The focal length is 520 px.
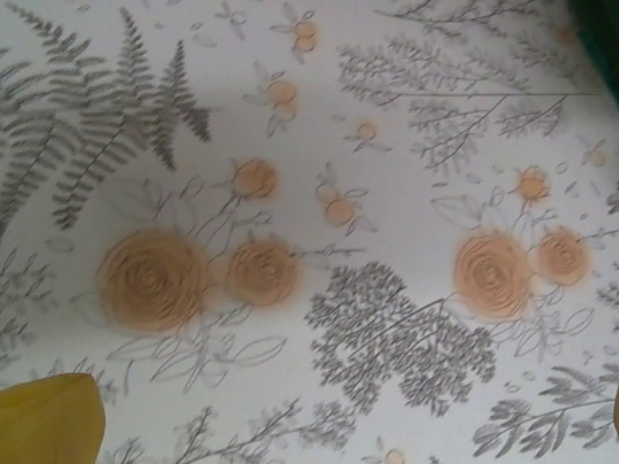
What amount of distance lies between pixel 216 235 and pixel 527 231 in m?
0.147

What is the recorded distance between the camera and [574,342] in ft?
0.777

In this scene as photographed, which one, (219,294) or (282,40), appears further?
(282,40)

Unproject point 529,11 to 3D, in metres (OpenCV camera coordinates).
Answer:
(0.127, -0.127, 0.285)

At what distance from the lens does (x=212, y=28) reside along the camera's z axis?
0.236 m

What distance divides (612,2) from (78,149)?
11.15 inches

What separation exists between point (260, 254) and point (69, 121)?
92 mm

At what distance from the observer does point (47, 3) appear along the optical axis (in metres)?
0.222

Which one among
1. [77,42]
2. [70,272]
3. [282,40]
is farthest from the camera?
[282,40]

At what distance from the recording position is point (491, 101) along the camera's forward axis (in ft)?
0.859

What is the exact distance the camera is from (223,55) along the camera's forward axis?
234 millimetres

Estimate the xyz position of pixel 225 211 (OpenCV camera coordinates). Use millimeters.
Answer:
(-34, -9, 217)

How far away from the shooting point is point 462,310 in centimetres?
22.9

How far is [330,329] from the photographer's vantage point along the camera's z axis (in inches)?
8.42

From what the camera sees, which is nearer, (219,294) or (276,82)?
(219,294)

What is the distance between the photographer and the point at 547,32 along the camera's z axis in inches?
11.16

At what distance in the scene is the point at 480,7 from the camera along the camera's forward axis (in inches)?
10.89

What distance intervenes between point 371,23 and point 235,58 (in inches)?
2.90

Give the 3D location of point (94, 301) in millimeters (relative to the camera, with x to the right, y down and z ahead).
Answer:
(-78, 25, 198)

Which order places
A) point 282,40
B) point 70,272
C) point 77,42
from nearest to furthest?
point 70,272 → point 77,42 → point 282,40

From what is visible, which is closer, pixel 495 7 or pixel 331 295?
pixel 331 295

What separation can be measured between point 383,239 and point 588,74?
167mm

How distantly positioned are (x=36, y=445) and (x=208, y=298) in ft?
0.410
